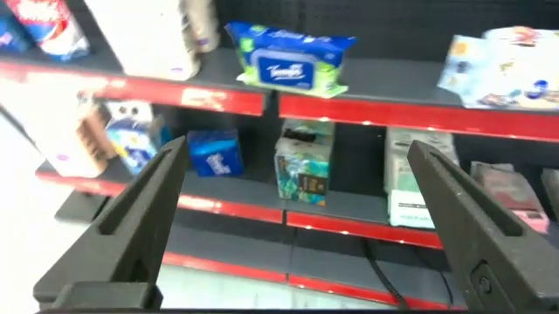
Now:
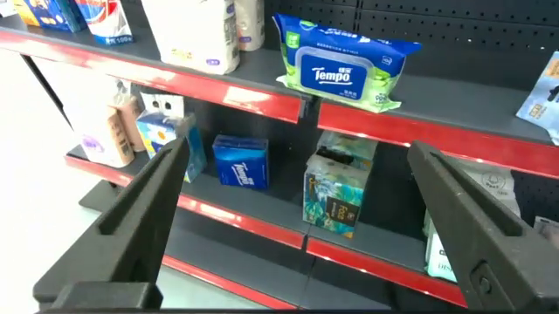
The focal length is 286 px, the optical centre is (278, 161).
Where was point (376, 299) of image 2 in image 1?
[354, 254]
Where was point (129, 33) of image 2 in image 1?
[84, 48]
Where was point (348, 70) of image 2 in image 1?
[298, 66]
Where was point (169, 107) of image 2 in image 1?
[136, 112]
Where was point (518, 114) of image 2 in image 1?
[438, 85]
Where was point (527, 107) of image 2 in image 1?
[444, 79]
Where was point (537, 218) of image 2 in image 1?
[472, 163]
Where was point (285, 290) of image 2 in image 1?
[273, 262]
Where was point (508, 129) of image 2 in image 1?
[433, 99]
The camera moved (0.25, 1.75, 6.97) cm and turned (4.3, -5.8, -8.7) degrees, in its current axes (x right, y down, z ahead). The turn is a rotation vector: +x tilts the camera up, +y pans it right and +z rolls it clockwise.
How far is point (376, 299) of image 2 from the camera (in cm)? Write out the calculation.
Match in image 1: (354, 254)
Lens distortion: small
Corrected for the turn = (354, 254) rotated by (-4.3, 5.8, 8.7) degrees = (371, 295)
Parallax in x = 371 - 376 = -5 px, too small to triangulate
Depth ≈ 99.9 cm
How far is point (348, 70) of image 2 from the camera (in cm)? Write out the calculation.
Match in image 1: (298, 66)
Lens distortion: small
Corrected for the turn = (298, 66) rotated by (-4.3, 5.8, 8.7) degrees = (339, 94)
Parallax in y = 94 - 70 = 24 px
Pixels from centre = 94 - 161 = -67 px
Depth = (focal length * move down - pixels from centre * move ahead) / parallax = (286 * 1.75 - (-67) * 6.97) / 24 = (500.5 - (-466.99)) / 24 = 967.49 / 24 = 40.3 cm
